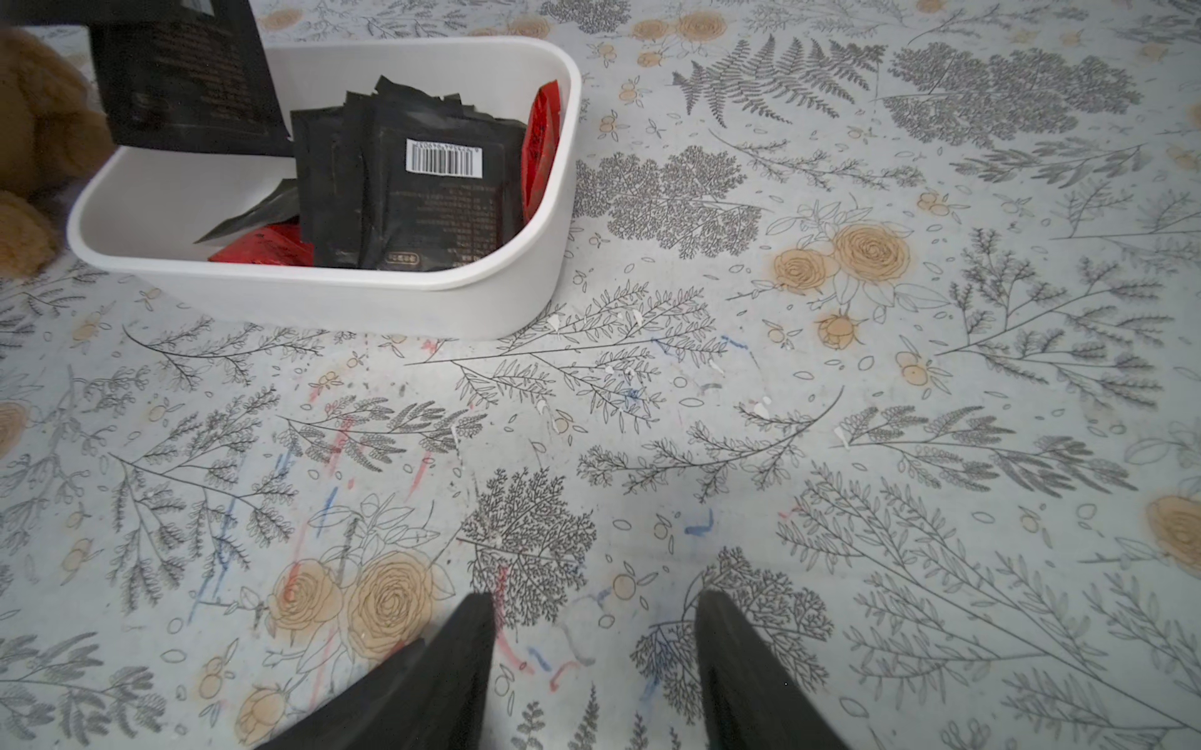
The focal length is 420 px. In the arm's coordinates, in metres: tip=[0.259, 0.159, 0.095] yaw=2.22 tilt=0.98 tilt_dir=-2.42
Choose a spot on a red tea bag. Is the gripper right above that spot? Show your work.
Red tea bag: at (540, 144)
Going straight down, the gripper lands at: (619, 621)
Error right in the picture ≈ -0.034 m
Error up in the picture ≈ 0.203 m
Picture right, in the arm's axes = (cos(yaw), sin(yaw)) = (cos(2.22), sin(2.22)) = (-0.605, 0.797)
Picture up, in the arm's axes = (-sin(yaw), cos(yaw)) = (-0.797, -0.605)
Move = error right * picture right + error up * picture up = -0.034 * (-0.605, 0.797) + 0.203 * (-0.797, -0.605) = (-0.141, -0.150) m
New position = tip + move = (0.259, 0.159) + (-0.141, -0.150) = (0.118, 0.009) m
Distance to move = sqrt((-0.141)^2 + (-0.150)^2) = 0.206 m
Lined up (within 0.02 m)? 0.206 >= 0.02, so no
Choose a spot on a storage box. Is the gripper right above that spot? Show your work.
Storage box: at (156, 199)
Going straight down, the gripper lands at: (619, 621)
Error right in the picture ≈ -0.252 m
Error up in the picture ≈ 0.190 m
Picture right, in the arm's axes = (cos(yaw), sin(yaw)) = (cos(2.22), sin(2.22)) = (-0.605, 0.797)
Picture up, in the arm's axes = (-sin(yaw), cos(yaw)) = (-0.797, -0.605)
Move = error right * picture right + error up * picture up = -0.252 * (-0.605, 0.797) + 0.190 * (-0.797, -0.605) = (0.001, -0.316) m
New position = tip + move = (0.259, 0.159) + (0.001, -0.316) = (0.260, -0.157) m
Distance to move = sqrt(0.001^2 + (-0.316)^2) = 0.316 m
Lined up (within 0.02 m)? 0.316 >= 0.02, so no
